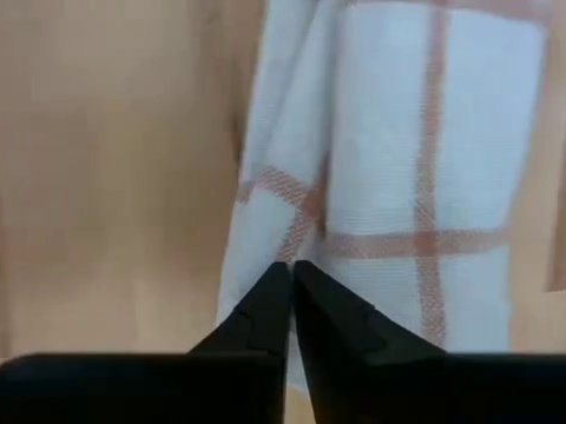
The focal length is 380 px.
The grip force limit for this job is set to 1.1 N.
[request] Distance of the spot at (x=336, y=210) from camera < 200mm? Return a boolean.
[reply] true
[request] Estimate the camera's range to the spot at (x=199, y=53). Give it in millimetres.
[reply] 119
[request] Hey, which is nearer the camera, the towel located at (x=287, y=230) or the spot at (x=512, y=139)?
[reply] towel located at (x=287, y=230)
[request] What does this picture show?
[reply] A folded white cloth with brownish-orange stripes lies on a light brown surface, with a black gripper at the bottom of the view.
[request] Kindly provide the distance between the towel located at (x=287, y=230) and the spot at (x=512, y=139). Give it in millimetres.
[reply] 98
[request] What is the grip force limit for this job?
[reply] The grip force limit is 1.1 N.
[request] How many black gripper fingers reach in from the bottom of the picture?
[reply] Two fingers
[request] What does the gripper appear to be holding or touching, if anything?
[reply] It appears to be touching a white striped cloth.
